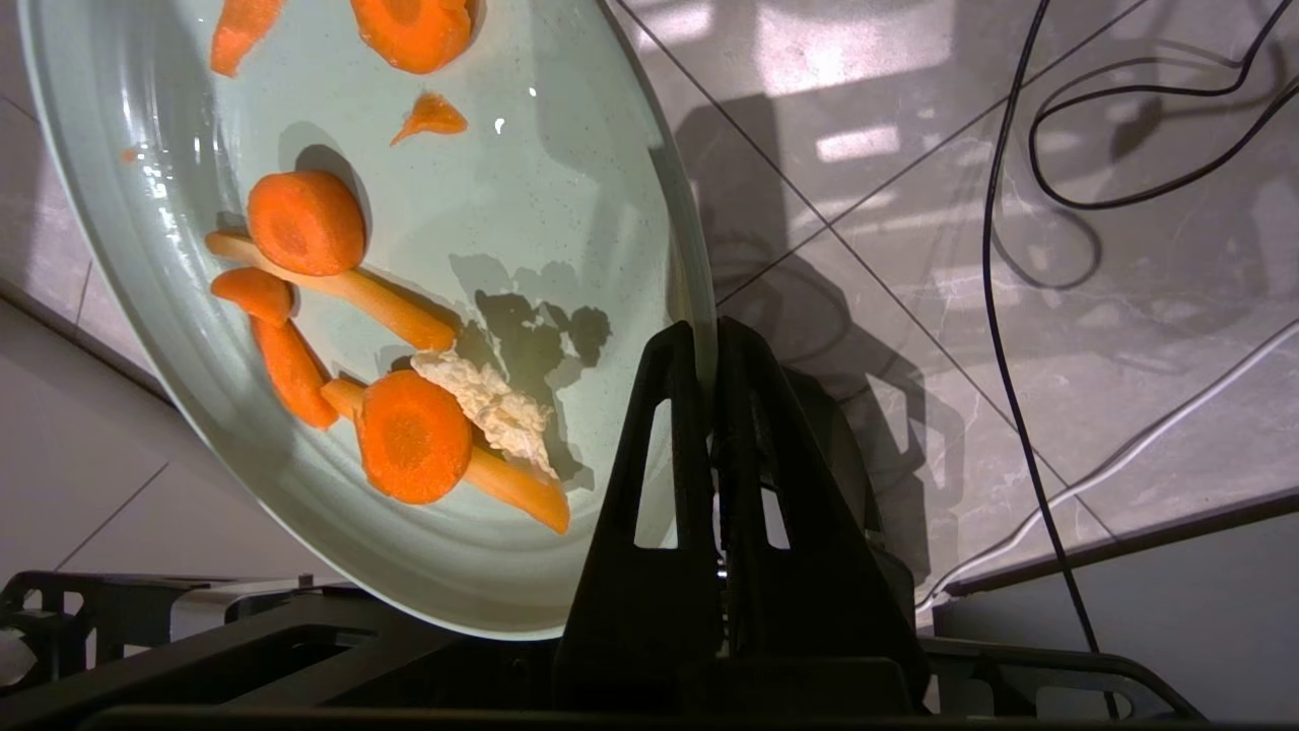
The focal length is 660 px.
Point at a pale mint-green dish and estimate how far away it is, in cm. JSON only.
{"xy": [530, 211], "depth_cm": 14.0}
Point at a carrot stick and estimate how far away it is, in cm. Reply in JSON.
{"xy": [349, 285], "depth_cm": 16.7}
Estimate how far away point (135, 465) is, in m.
0.962
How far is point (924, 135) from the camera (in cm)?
50.0
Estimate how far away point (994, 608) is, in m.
0.821
